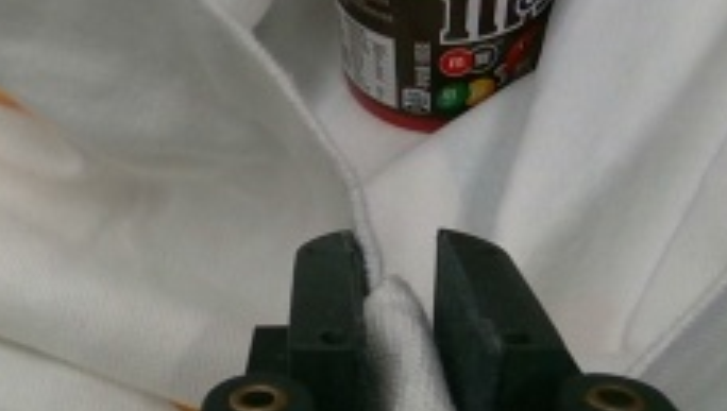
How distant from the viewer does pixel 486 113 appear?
0.620 ft

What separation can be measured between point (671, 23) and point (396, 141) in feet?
0.26

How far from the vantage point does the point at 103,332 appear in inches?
4.17

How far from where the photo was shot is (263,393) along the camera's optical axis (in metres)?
0.07

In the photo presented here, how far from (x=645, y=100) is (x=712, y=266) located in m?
0.04

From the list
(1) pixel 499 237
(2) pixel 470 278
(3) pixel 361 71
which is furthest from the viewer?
(3) pixel 361 71

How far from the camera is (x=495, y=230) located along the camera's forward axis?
16.0cm

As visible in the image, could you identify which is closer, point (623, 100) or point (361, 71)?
point (623, 100)

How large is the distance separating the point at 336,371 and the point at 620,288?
0.358ft

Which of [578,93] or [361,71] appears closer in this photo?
[578,93]

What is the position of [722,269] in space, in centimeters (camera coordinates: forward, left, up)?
(15.2, -7.7, -1.4)

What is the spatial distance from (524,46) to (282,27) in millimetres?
87

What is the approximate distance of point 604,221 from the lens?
0.17 metres

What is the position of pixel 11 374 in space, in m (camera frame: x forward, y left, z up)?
(0.105, 0.056, -0.027)

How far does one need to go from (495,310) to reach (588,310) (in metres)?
0.09

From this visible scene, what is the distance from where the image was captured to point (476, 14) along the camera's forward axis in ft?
0.59

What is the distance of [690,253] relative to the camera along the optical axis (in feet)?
0.53

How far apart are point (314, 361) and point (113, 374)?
50 millimetres

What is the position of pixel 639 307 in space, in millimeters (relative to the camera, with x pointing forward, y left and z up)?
(158, -62, -23)

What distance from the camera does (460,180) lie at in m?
0.18

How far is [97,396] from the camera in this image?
10.6 cm

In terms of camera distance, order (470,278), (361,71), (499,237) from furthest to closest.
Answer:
(361,71)
(499,237)
(470,278)
